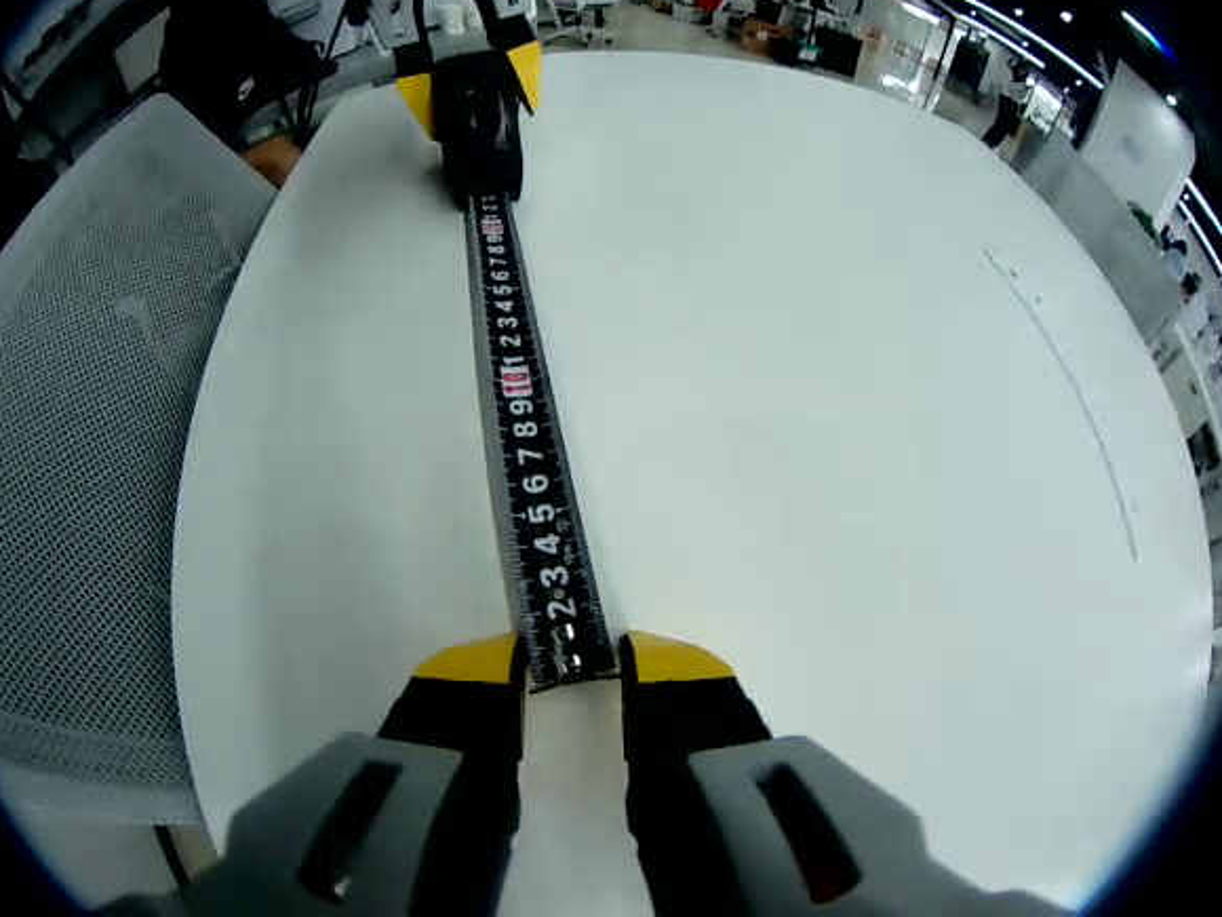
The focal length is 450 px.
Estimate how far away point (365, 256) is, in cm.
21.5
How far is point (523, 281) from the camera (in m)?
0.189
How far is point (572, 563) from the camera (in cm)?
12.7
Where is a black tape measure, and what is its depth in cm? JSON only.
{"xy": [550, 574], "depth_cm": 12.5}
